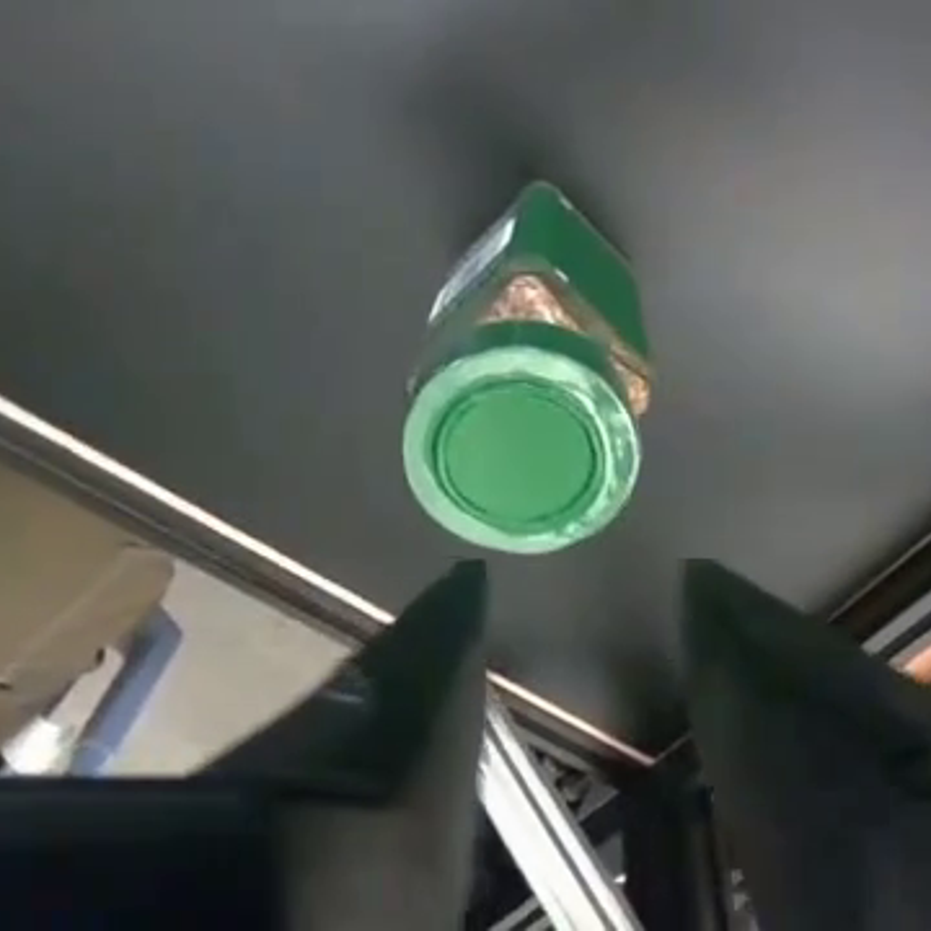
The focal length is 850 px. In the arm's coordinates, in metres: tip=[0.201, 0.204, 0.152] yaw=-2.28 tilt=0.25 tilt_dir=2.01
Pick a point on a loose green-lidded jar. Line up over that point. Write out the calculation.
Loose green-lidded jar: pixel (523, 453)
Where the gripper would land: (612, 414)
Offset right in the picture ≈ -0.016 m
Offset up in the picture ≈ -0.008 m
Picture right, in the arm's axes = (cos(yaw), sin(yaw)) = (cos(-2.28), sin(-2.28)) = (-0.651, -0.759)
Picture up, in the arm's axes = (-sin(yaw), cos(yaw)) = (0.759, -0.651)
Move = offset right · picture right + offset up · picture up = -0.016 · (-0.651, -0.759) + (-0.008) · (0.759, -0.651) = (0.004, 0.017) m
New position = tip + move = (0.201, 0.204) + (0.004, 0.017) = (0.205, 0.221) m
Length of the move = √(0.004² + 0.017²) = 0.017 m
Lined up to begin with (within 0.02 m)? 0.017 < 0.02, so yes
